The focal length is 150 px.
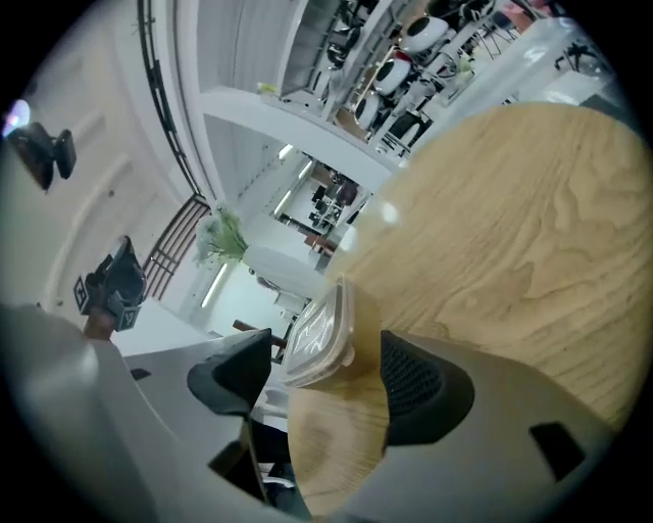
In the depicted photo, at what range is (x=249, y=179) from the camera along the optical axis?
308.5cm

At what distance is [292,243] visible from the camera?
14.754 ft

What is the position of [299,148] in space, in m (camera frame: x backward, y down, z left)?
(-1.135, -0.926, 0.231)

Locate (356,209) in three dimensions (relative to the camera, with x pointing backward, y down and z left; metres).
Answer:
(-1.737, -0.563, -0.348)

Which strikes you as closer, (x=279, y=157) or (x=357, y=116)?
(x=357, y=116)

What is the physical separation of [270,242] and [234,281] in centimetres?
147.0

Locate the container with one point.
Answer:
(320, 332)

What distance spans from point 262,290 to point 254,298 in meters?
0.302

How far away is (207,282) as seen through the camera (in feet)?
10.680

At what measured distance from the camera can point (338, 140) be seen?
103.6 cm

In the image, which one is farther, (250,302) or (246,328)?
(250,302)

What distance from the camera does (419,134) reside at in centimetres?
122.0

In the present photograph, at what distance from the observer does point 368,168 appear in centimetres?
115.0

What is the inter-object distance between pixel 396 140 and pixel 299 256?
371.4cm

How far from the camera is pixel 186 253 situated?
2.476 m

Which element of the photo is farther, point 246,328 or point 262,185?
point 262,185

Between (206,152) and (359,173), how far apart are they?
189.5cm

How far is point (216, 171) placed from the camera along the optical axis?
170.2 cm
